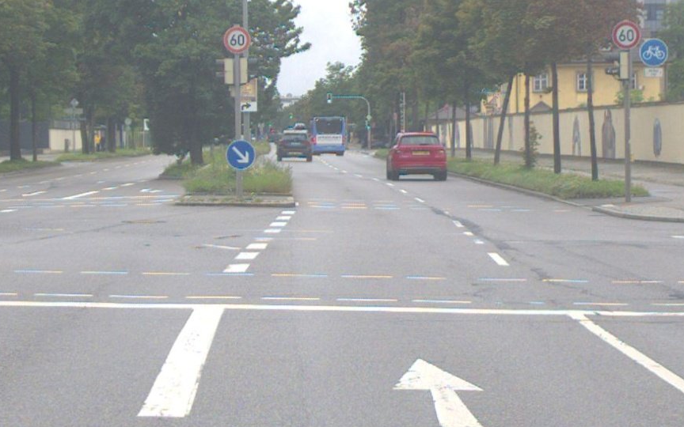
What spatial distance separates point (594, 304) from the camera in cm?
2412

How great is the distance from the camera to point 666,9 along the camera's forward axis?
63929mm

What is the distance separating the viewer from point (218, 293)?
82.3 ft

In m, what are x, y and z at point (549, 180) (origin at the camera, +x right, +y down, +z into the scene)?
(5.50, -0.87, 72.49)

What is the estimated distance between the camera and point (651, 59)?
57948 millimetres

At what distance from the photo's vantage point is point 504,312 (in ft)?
75.6

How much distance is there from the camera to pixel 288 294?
2506 cm

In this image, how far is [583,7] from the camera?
62.7m

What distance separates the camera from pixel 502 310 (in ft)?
76.2

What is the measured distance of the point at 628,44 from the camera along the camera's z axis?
232 ft
